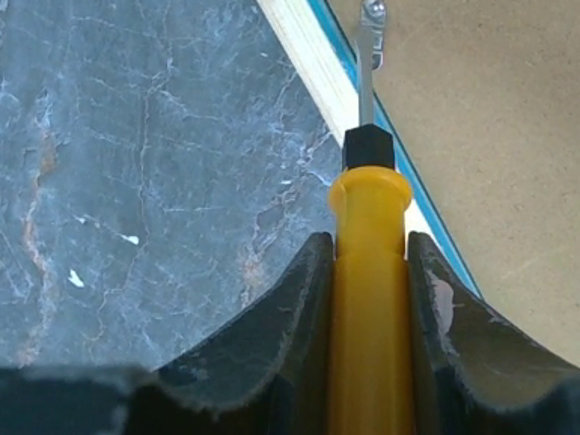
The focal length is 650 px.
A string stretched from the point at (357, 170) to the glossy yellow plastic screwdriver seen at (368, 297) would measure 0.036 m.
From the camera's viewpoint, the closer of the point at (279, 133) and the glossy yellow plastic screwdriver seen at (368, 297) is the glossy yellow plastic screwdriver seen at (368, 297).
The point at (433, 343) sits 0.084 m from the camera.
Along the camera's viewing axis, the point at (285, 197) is 0.256 m out.
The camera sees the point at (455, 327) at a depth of 0.089 m.
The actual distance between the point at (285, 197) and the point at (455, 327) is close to 0.170 m.
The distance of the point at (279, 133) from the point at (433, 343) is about 0.165 m.
